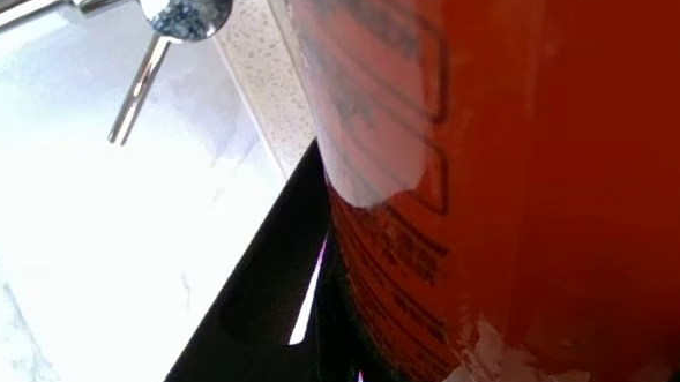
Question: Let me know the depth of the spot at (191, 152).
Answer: about 23.1 inches

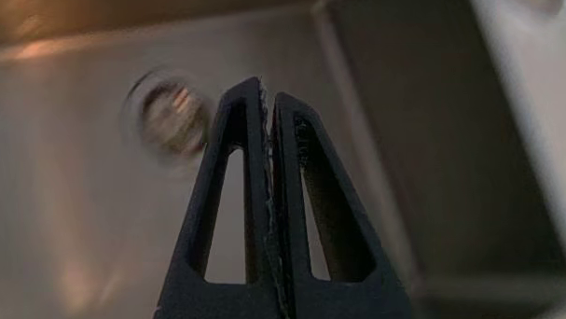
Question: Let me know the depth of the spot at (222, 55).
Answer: about 26.0 inches

